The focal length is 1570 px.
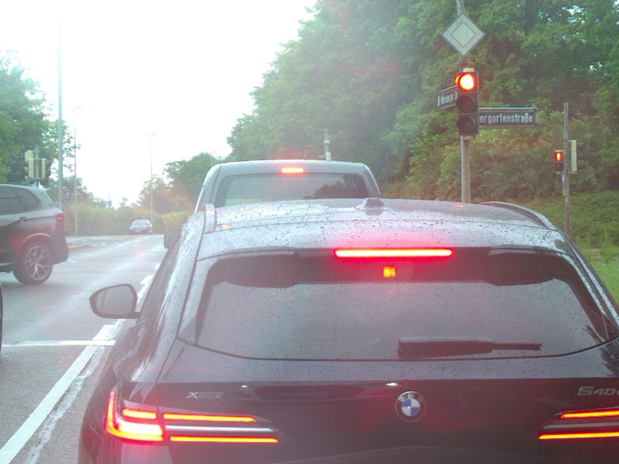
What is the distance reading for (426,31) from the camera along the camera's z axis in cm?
6209

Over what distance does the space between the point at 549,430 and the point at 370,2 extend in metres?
63.7

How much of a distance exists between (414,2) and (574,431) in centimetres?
6633

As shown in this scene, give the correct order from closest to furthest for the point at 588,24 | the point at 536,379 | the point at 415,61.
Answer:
the point at 536,379 < the point at 588,24 < the point at 415,61

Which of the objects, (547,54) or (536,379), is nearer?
(536,379)

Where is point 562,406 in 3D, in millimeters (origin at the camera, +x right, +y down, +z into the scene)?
(669, 459, 4199)

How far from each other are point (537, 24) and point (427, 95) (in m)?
7.22

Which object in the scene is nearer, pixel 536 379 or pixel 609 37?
pixel 536 379

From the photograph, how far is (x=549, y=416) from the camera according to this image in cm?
418

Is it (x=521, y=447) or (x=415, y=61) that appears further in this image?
(x=415, y=61)

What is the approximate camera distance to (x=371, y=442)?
4.19 metres

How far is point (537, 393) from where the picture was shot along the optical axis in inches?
165

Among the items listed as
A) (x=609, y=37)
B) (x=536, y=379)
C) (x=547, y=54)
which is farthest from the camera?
(x=547, y=54)

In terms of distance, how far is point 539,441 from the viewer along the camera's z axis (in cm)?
411

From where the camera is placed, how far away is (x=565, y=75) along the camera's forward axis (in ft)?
202

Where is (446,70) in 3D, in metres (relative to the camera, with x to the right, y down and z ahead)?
(5.28, -6.19, 60.75)

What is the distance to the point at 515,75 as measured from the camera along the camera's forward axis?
190 ft

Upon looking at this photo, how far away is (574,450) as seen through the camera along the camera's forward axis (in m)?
4.22

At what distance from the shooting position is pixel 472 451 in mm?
4190

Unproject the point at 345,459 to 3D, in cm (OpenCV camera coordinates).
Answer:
(10, 60, 420)

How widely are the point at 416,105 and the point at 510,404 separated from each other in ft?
197

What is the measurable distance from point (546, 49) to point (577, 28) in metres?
2.06

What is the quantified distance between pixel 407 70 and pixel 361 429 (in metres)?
62.3
